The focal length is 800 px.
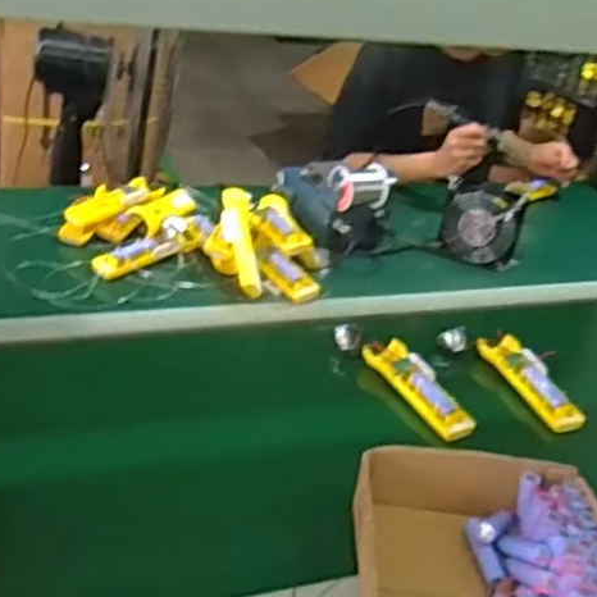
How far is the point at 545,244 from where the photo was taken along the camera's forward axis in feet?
5.881

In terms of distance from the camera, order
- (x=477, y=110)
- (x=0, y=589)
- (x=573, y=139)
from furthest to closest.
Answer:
(x=573, y=139)
(x=477, y=110)
(x=0, y=589)

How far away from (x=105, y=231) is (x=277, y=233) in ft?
0.847

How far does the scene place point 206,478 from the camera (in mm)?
1016

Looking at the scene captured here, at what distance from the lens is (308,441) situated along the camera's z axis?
1.037m

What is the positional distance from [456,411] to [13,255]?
64.1 cm

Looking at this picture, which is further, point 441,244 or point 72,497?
point 441,244

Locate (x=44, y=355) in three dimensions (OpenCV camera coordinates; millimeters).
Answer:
(-304, 68, 949)

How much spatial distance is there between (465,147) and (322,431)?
0.626 meters

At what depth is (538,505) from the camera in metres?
0.759

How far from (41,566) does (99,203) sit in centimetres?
52.4

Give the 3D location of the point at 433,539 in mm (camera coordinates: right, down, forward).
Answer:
(125, 224, 760)

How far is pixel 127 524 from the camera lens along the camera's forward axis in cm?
98.5

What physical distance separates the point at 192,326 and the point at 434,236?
524mm

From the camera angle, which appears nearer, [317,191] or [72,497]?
[72,497]

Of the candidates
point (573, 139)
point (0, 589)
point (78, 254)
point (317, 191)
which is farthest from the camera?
point (573, 139)

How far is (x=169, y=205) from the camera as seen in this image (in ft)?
4.040

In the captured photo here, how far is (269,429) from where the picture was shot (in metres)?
1.035

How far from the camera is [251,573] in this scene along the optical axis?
1.010m

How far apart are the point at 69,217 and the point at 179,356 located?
315 mm

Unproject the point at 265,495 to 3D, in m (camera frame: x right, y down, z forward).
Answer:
(-0.042, 0.249, 1.026)

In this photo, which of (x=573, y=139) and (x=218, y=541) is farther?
(x=573, y=139)

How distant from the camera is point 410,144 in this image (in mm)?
1612
